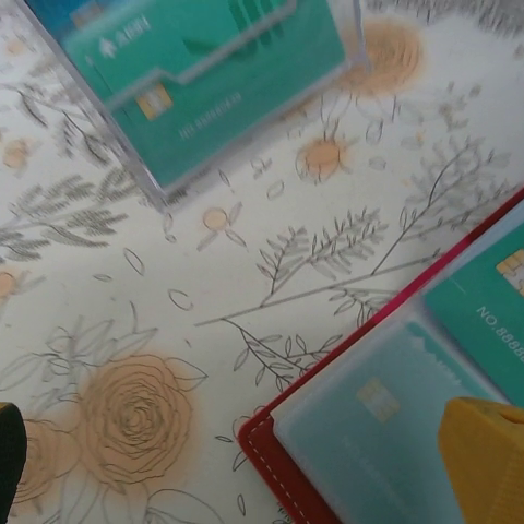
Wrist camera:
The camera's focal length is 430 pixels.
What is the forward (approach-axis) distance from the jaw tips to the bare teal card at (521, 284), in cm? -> 3.4 cm
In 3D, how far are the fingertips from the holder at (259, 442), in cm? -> 4.3 cm
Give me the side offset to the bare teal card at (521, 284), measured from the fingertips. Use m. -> right 0.080 m
